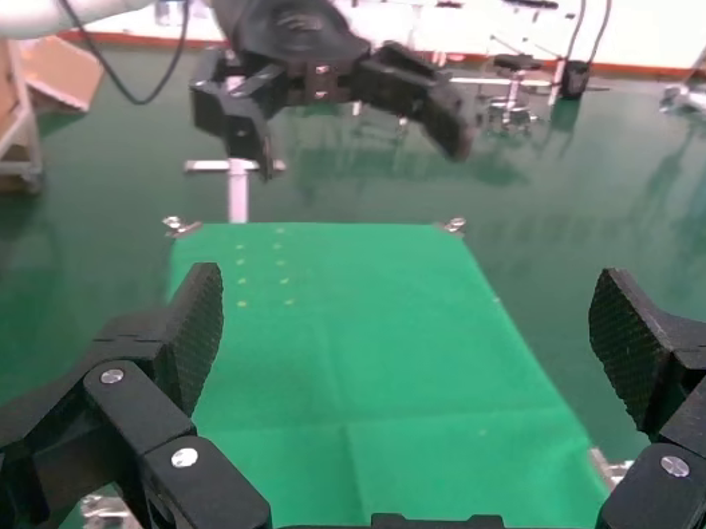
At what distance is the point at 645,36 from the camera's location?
10.446 feet

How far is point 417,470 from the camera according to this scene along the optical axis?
0.634m

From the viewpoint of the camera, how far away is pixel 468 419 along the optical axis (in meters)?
0.685

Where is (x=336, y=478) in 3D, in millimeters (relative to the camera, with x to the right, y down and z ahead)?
(-17, 229, 630)

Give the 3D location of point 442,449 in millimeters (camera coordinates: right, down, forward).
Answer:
(101, 207, 655)

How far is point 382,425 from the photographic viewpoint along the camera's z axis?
0.683 meters

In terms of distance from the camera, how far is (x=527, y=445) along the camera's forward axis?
653 millimetres

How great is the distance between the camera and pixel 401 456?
64.9 centimetres

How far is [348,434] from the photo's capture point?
676mm

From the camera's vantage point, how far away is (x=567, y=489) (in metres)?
0.610

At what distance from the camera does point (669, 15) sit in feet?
10.239

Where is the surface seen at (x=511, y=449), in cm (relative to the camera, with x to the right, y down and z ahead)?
(17.7, 20.6, 64.9)
